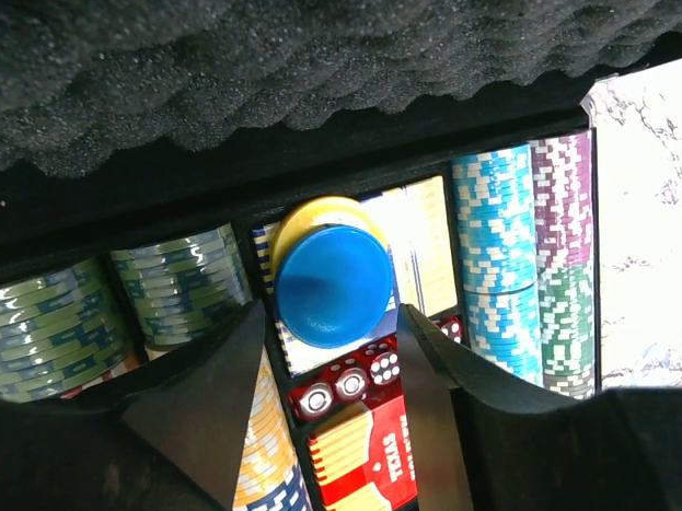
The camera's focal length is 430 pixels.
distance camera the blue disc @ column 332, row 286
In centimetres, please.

16.8

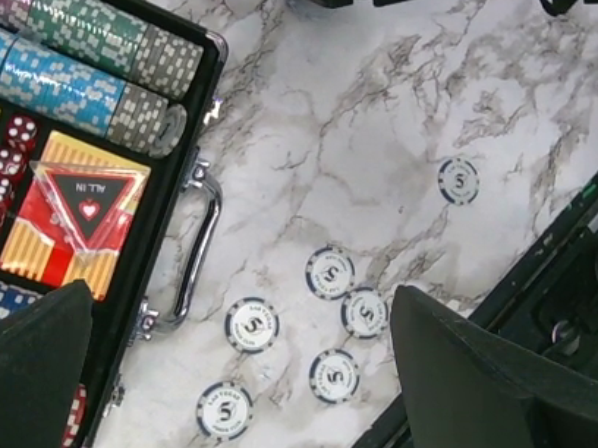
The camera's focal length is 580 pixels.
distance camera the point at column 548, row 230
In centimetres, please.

53.2

